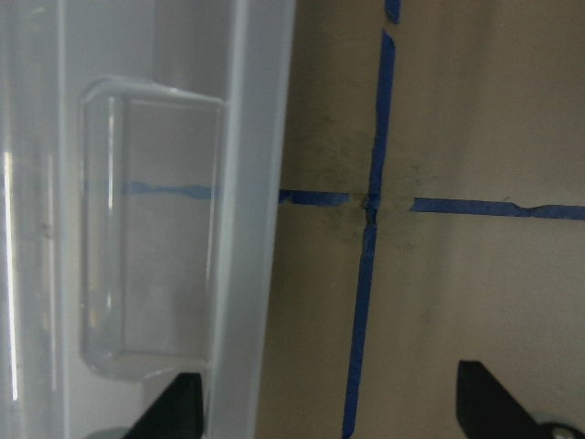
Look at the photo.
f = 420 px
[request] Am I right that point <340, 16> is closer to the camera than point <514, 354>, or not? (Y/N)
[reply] Y
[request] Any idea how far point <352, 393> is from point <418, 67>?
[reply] About 25.0 centimetres apart.
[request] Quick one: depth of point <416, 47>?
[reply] It's roughly 28.4 centimetres from the lens.
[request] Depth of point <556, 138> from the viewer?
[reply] I'd estimate 29.8 centimetres.
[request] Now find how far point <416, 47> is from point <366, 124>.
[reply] That's roughly 6.0 centimetres.
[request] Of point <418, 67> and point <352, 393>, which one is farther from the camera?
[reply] Looks like point <352, 393>.
